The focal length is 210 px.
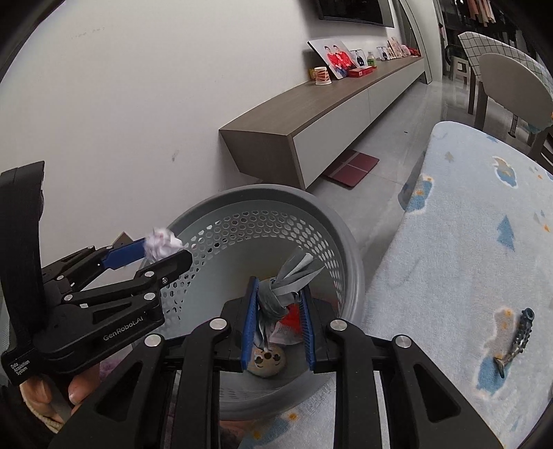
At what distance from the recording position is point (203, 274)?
32.7 centimetres

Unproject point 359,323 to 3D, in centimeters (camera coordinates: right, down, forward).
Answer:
(6.2, 6.7, 14.3)

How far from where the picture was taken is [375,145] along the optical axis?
1006 millimetres

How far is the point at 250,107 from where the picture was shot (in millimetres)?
709

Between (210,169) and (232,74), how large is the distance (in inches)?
14.58

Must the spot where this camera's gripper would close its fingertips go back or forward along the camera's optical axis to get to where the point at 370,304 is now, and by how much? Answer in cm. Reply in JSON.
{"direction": "forward", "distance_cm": 3.1}

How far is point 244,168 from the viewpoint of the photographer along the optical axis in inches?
29.91

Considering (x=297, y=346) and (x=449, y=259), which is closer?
(x=449, y=259)

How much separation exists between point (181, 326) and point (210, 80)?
716 mm

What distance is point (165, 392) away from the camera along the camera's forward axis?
0.052 metres

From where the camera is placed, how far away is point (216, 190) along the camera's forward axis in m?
0.773

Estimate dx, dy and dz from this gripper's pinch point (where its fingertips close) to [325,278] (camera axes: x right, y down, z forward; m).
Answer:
(0.063, 0.022, 0.150)

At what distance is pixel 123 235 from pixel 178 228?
0.454 m

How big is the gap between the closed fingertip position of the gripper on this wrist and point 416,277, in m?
0.128

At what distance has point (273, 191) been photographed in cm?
25.6

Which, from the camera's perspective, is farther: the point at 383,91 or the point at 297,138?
the point at 383,91

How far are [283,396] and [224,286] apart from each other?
0.881ft

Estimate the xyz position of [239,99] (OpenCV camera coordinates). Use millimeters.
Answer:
(-142, -505, 661)

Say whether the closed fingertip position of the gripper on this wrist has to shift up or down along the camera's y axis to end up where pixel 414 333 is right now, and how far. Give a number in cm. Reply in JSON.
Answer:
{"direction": "down", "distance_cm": 4.3}

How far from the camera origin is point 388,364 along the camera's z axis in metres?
0.061

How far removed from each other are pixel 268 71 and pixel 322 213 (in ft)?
2.633

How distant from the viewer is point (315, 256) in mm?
283

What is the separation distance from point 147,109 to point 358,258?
66.8 cm

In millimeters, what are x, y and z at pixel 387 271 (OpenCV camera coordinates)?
(100, 33, 173)

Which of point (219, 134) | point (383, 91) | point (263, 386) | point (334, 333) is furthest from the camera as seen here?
point (383, 91)

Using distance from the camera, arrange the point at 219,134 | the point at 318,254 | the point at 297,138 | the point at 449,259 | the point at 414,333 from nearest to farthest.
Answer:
the point at 414,333
the point at 449,259
the point at 318,254
the point at 297,138
the point at 219,134

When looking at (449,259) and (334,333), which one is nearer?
(334,333)
